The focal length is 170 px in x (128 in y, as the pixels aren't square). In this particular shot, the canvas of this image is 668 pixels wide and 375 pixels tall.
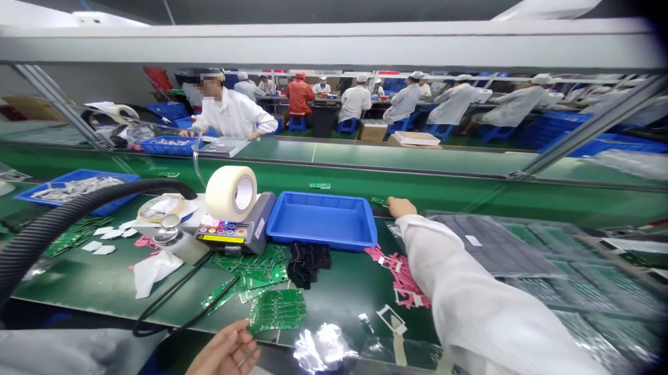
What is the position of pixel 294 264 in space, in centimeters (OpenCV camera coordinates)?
(-8.5, 21.7, 34.5)

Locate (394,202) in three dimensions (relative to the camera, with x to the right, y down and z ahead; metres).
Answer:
(0.173, 0.059, 0.543)

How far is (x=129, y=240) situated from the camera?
13.21 inches

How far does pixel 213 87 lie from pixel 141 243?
113.5 cm

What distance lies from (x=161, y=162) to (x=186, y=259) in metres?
0.945

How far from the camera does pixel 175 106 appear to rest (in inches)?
109.99

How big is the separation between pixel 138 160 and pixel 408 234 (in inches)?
58.93

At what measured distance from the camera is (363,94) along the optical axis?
3.043m

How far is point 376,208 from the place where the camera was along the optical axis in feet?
1.998

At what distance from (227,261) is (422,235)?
1.388ft

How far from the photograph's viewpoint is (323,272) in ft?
1.200

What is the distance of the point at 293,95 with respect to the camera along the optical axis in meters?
2.924

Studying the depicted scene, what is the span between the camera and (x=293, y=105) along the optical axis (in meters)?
3.009

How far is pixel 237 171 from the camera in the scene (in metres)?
0.244

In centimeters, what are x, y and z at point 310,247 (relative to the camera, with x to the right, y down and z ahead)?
(-5.8, 18.8, 39.1)

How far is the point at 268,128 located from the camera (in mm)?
1125
